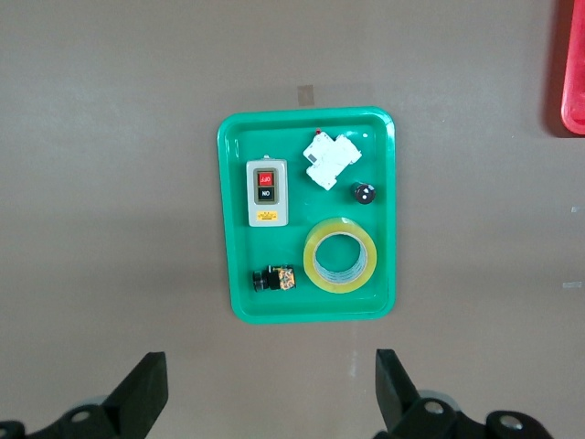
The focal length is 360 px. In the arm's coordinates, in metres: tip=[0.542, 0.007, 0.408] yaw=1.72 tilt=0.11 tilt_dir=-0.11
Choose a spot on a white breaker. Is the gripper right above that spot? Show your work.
White breaker: pixel (330, 155)
Spot straight below the gripper: (296, 212)
Offset right in the image ≈ 0.053 m
Offset up in the image ≈ 0.088 m
Image right, in the arm's axes = (cos(yaw), sin(yaw)) = (cos(1.72), sin(1.72)) = (-0.149, 0.989)
Image up, in the arm's axes = (-sin(yaw), cos(yaw)) = (-0.989, -0.149)
Move = offset right × image right + offset up × image up = 0.053 × (-0.149, 0.989) + 0.088 × (-0.989, -0.149) = (-0.095, 0.039) m
Goal = tip + move = (0.542, 0.007) + (-0.095, 0.039) = (0.447, 0.046) m
Length of the move = √((-0.095)² + 0.039²) = 0.103 m
Lined up (within 0.02 m)? 0.103 ≥ 0.02, so no
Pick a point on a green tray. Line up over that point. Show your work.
Green tray: pixel (281, 134)
Spot straight below the gripper: (296, 212)
Offset right in the image ≈ -0.021 m
Offset up in the image ≈ 0.121 m
Image right, in the arm's axes = (cos(yaw), sin(yaw)) = (cos(1.72), sin(1.72)) = (-0.149, 0.989)
Image up, in the arm's axes = (-sin(yaw), cos(yaw)) = (-0.989, -0.149)
Move = offset right × image right + offset up × image up = -0.021 × (-0.149, 0.989) + 0.121 × (-0.989, -0.149) = (-0.117, -0.039) m
Goal = tip + move = (0.542, 0.007) + (-0.117, -0.039) = (0.425, -0.032) m
Length of the move = √((-0.117)² + (-0.039)²) = 0.123 m
Lined up already (within 0.02 m)? 0.123 ≥ 0.02, so no
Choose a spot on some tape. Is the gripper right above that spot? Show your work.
Tape: pixel (345, 281)
Spot straight below the gripper: (296, 212)
Offset right in the image ≈ 0.077 m
Offset up in the image ≈ -0.103 m
Image right, in the arm's axes = (cos(yaw), sin(yaw)) = (cos(1.72), sin(1.72)) = (-0.149, 0.989)
Image up, in the arm's axes = (-sin(yaw), cos(yaw)) = (-0.989, -0.149)
Move = offset right × image right + offset up × image up = 0.077 × (-0.149, 0.989) + (-0.103) × (-0.989, -0.149) = (0.090, 0.091) m
Goal = tip + move = (0.542, 0.007) + (0.090, 0.091) = (0.632, 0.098) m
Length of the move = √(0.090² + 0.091²) = 0.128 m
Lined up (within 0.02 m)? 0.128 ≥ 0.02, so no
